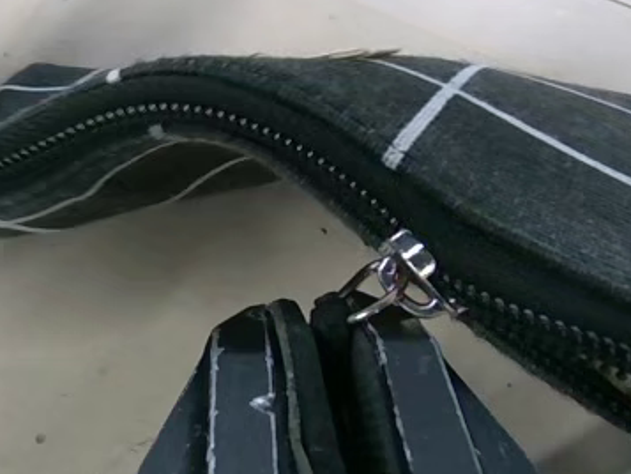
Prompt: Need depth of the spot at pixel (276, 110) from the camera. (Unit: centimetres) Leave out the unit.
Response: 8.6

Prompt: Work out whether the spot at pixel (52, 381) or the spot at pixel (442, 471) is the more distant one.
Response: spot at pixel (52, 381)

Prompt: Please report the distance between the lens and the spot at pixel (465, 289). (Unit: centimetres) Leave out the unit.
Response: 8.2

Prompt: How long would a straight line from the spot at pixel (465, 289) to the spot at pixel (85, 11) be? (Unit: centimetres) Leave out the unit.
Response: 18.0

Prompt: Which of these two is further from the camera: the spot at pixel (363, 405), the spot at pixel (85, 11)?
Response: spot at pixel (85, 11)

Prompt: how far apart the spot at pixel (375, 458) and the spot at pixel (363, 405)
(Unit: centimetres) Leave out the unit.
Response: 0.7

